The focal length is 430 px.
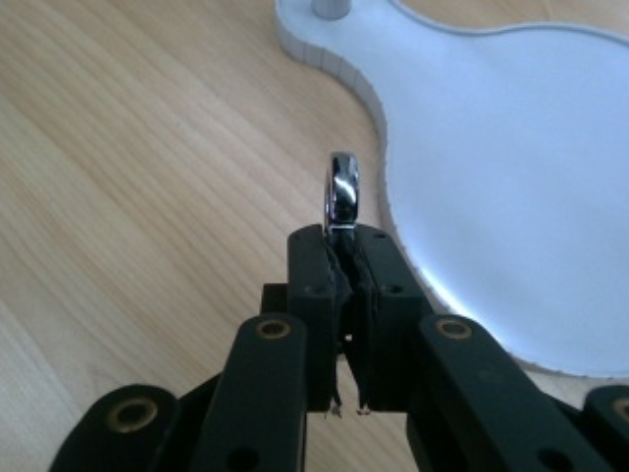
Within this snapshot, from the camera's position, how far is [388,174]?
194mm

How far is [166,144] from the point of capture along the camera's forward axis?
21.0 centimetres

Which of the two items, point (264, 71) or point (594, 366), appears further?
point (264, 71)

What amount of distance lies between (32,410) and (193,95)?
0.162 meters

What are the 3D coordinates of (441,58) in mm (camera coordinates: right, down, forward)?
(62, -88, 212)

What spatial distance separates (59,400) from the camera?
0.178m

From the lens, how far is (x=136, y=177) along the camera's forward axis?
0.672 feet

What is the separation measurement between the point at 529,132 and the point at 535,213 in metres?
0.040

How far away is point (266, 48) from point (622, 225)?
19.0 cm

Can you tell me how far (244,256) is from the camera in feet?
0.642

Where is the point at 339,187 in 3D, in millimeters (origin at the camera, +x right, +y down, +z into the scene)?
(6, -11, 98)

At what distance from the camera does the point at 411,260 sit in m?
0.183

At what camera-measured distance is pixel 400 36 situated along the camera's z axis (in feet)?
0.704

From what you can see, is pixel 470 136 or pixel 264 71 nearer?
pixel 470 136

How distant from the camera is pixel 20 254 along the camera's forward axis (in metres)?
0.194

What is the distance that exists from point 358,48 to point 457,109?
5.7 cm

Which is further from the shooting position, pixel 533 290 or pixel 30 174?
pixel 30 174

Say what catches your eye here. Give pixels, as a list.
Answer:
- small shiny metal ring [343, 193]
